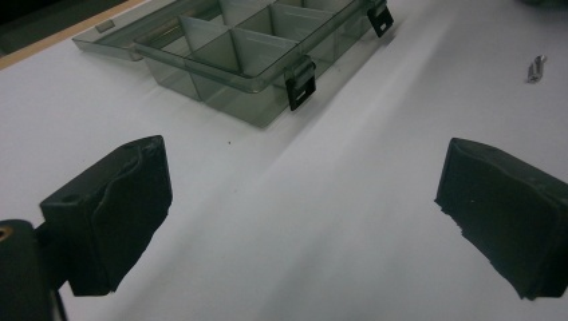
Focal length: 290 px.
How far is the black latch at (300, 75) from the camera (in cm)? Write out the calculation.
True span: about 3.0 cm
Endpoints: (300, 60), (300, 103)
Span in the image = 103 - 60 = 43 px
Depth = focal length * true span / span in the image = 290 * 3.0 / 43 = 20.2 cm
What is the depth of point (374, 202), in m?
0.155
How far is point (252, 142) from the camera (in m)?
0.195
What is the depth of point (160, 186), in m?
0.085
